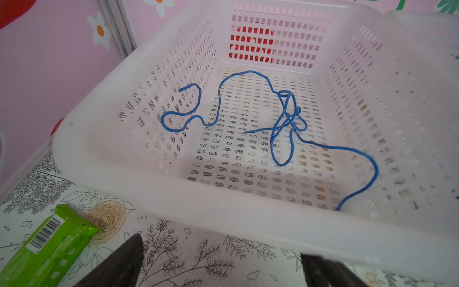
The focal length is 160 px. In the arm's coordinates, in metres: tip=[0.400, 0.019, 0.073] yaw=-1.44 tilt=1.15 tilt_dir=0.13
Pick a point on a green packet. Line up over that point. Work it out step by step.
Green packet: at (39, 265)
Spot straight below the gripper: (221, 243)
Error right in the image ~ -0.144 m
Error up in the image ~ -0.005 m
Image right, in the arm's axes = (cos(yaw), sin(yaw)) = (cos(-1.44), sin(-1.44)) = (0.130, -0.991)
Image up, in the arm's axes = (-sin(yaw), cos(yaw)) = (0.991, 0.130)
Move = error right * image right + error up * image up = -0.144 * (0.130, -0.991) + (-0.005) * (0.991, 0.130) = (-0.024, 0.142) m
New position = tip + move = (0.400, 0.019) + (-0.024, 0.142) = (0.376, 0.161) m
Distance to move = sqrt((-0.024)**2 + 0.142**2) = 0.144 m
Lined up to begin with (within 0.02 m)? 0.144 >= 0.02, so no
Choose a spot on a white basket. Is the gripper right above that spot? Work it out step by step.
White basket: at (378, 102)
Spot straight below the gripper: (221, 243)
Error right in the image ~ 0.173 m
Error up in the image ~ 0.129 m
Image right, in the arm's axes = (cos(yaw), sin(yaw)) = (cos(-1.44), sin(-1.44)) = (0.130, -0.991)
Image up, in the arm's axes = (-sin(yaw), cos(yaw)) = (0.991, 0.130)
Move = error right * image right + error up * image up = 0.173 * (0.130, -0.991) + 0.129 * (0.991, 0.130) = (0.150, -0.155) m
New position = tip + move = (0.400, 0.019) + (0.150, -0.155) = (0.550, -0.136) m
Distance to move = sqrt(0.150**2 + (-0.155)**2) = 0.216 m
Lined up (within 0.02 m)? 0.216 >= 0.02, so no
